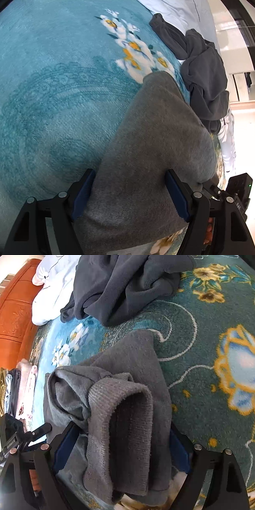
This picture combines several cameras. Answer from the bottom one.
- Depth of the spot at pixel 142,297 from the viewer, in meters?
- 0.127 m
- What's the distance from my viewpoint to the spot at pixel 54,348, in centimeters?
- 35.5 cm
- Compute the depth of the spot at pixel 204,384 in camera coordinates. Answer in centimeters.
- 9.7 cm
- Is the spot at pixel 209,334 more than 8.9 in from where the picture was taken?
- nope
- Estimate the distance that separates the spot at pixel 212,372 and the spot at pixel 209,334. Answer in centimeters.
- 4.1 cm
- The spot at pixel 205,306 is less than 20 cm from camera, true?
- yep
